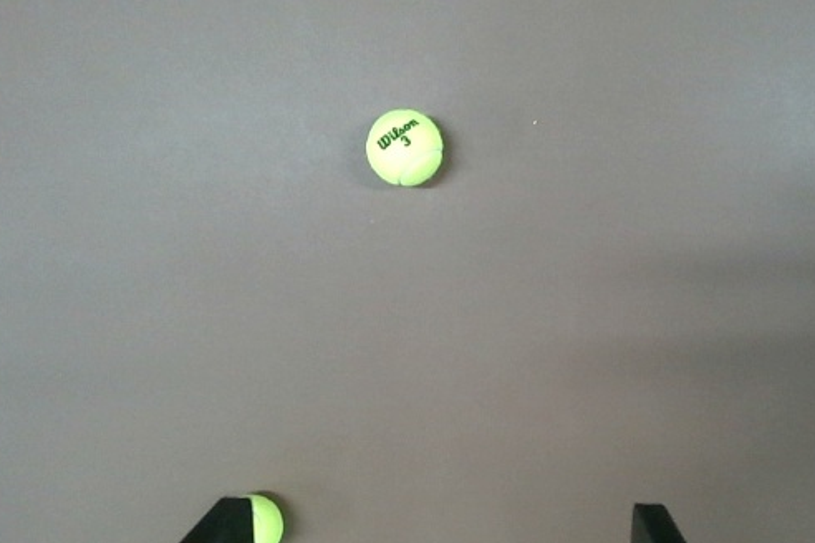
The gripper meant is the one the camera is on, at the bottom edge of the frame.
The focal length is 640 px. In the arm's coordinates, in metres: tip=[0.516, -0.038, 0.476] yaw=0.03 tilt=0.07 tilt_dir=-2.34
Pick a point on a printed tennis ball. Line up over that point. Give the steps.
Printed tennis ball: at (405, 149)
Spot straight below the gripper: (496, 294)
Gap right in the image ~ -0.077 m
Gap up in the image ~ 0.138 m
Image right, in the arm's axes = (cos(yaw), sin(yaw)) = (cos(0.03), sin(0.03)) = (1.000, 0.030)
Image up, in the arm's axes = (-sin(yaw), cos(yaw)) = (-0.030, 1.000)
Move = gap right * image right + gap up * image up = -0.077 * (1.000, 0.030) + 0.138 * (-0.030, 1.000) = (-0.081, 0.136) m
Target = tip + move = (0.516, -0.038) + (-0.081, 0.136) = (0.435, 0.098) m
Length of the move = sqrt((-0.081)**2 + 0.136**2) = 0.158 m
Already lined up (within 0.02 m)? 0.158 >= 0.02, so no
